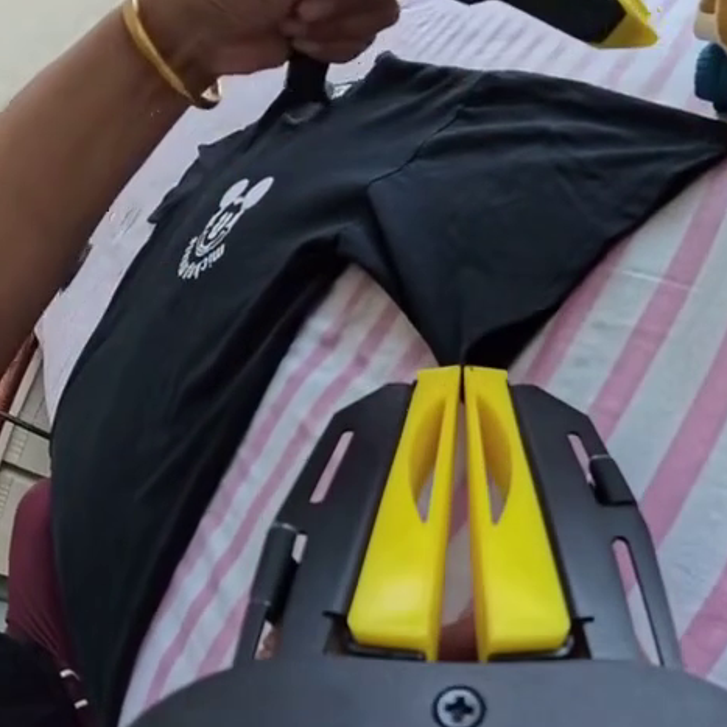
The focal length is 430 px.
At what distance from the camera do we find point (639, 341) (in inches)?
5.76

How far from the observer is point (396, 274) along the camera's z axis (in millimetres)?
241

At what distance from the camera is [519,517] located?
0.233ft

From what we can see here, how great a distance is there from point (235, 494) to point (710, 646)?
9.70 inches

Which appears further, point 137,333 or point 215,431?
point 137,333

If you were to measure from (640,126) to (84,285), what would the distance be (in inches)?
47.61

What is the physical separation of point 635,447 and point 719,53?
21.0 cm

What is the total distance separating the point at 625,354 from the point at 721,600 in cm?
9.7

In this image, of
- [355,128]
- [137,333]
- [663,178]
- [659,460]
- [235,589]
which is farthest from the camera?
[137,333]

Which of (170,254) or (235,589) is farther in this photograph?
(170,254)

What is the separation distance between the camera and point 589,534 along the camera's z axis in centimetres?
6.5

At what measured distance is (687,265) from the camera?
0.146 meters

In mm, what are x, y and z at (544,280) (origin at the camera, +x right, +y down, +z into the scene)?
(80, -38, 182)

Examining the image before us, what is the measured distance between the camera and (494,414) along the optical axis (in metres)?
0.097

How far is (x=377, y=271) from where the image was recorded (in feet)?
0.820

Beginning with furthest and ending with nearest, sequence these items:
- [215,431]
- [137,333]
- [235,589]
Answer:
[137,333] → [215,431] → [235,589]

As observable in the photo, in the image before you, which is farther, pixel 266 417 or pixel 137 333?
pixel 137 333

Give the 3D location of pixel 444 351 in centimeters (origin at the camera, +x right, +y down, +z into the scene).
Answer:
(3.7, -0.6, 19.8)

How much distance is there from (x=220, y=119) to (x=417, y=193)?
0.919 meters

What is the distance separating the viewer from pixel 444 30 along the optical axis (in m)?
0.449

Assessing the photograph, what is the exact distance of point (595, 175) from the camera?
19.1cm

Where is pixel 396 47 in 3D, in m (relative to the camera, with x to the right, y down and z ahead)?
(0.023, -0.425, 0.504)

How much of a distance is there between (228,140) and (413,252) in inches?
27.08
